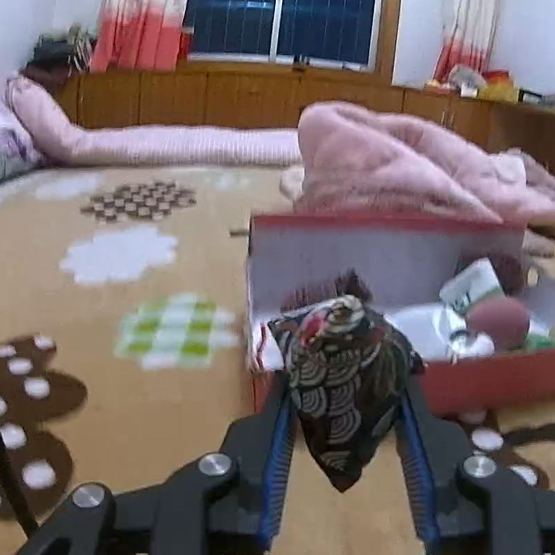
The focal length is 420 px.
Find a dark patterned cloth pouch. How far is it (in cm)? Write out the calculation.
Location: (349, 364)
Endpoints: (325, 301), (379, 442)
Apparent size = sqrt((379 - 325)^2 + (442 - 301)^2) = 151 px
Actual size ≈ 3.9 cm
Distance = focal length * actual size / apparent size = 420 * 3.9 / 151 = 10.8 cm
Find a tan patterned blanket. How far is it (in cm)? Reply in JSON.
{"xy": [104, 283], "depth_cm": 40.6}
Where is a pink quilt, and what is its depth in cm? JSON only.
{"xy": [364, 159], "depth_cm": 55.8}
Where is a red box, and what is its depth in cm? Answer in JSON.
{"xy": [406, 258], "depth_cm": 39.4}
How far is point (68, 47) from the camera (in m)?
1.81
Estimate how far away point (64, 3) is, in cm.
185.6
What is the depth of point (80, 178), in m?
0.84
